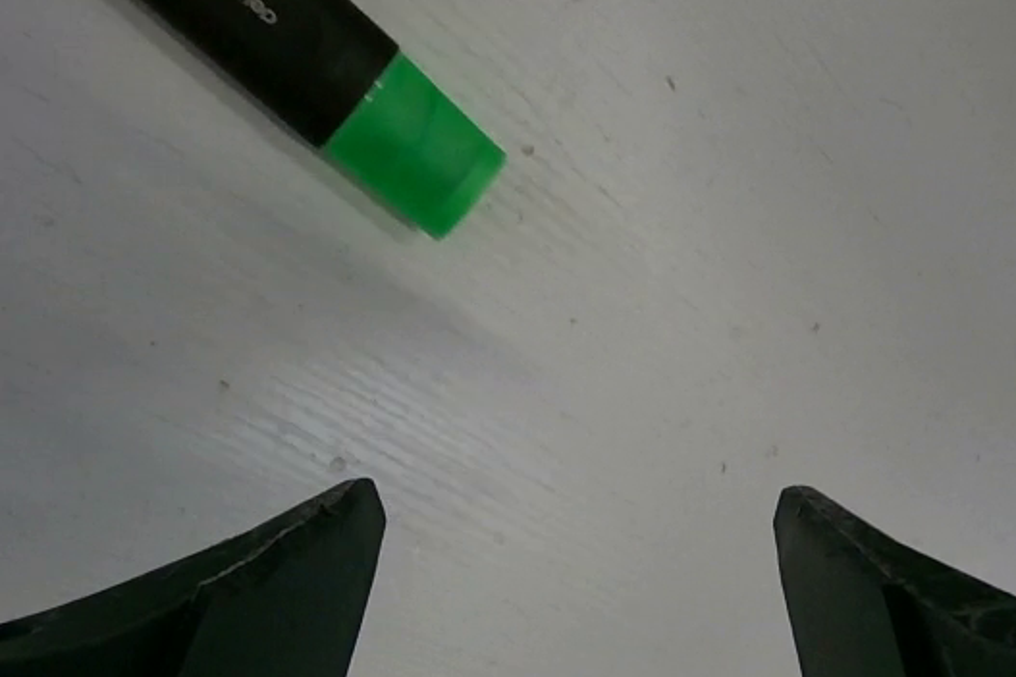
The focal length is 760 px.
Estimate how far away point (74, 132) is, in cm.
14.5
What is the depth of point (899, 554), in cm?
10.3
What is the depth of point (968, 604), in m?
0.084
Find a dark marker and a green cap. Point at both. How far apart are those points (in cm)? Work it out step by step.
Dark marker: at (255, 6), depth: about 13.8 cm
Green cap: at (405, 145), depth: about 15.7 cm
Offset in the image plane: about 3.0 cm
Depth offset = 15.7 - 13.8 = 1.9 cm
Total distance = sqrt(offset in the image plane^2 + depth offset^2) = sqrt(3.0^2 + 1.9^2) = 3.6 cm
